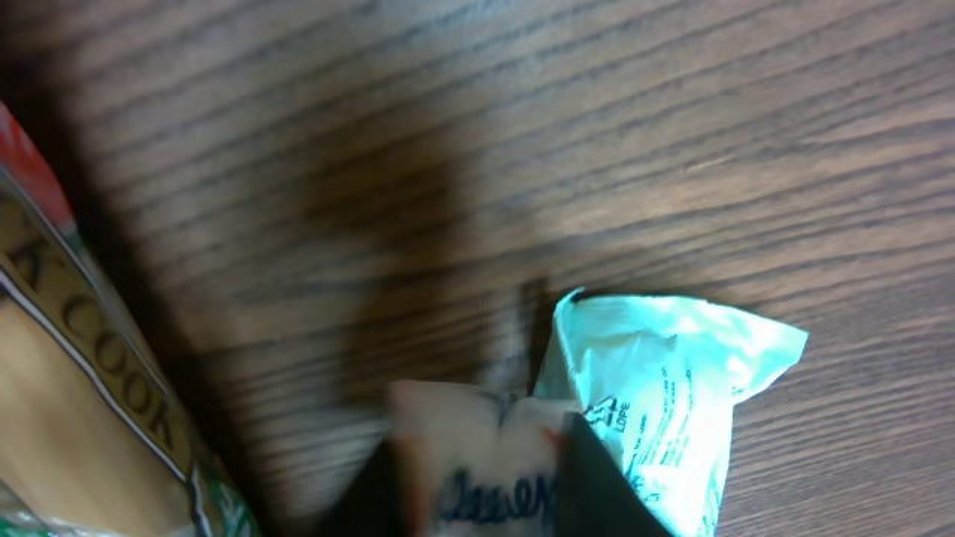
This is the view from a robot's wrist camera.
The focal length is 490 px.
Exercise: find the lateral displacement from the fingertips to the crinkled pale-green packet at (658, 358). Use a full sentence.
Relative to the jaws, the side-to-side position of the crinkled pale-green packet is 1.8 inches right.
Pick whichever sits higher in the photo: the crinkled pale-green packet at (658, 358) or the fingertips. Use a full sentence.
The crinkled pale-green packet at (658, 358) is higher in the photo.
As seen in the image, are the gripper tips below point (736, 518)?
No.
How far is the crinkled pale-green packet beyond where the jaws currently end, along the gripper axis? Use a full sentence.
The crinkled pale-green packet lies ahead of the gripper tips, along the gripper axis, by 1.1 inches.
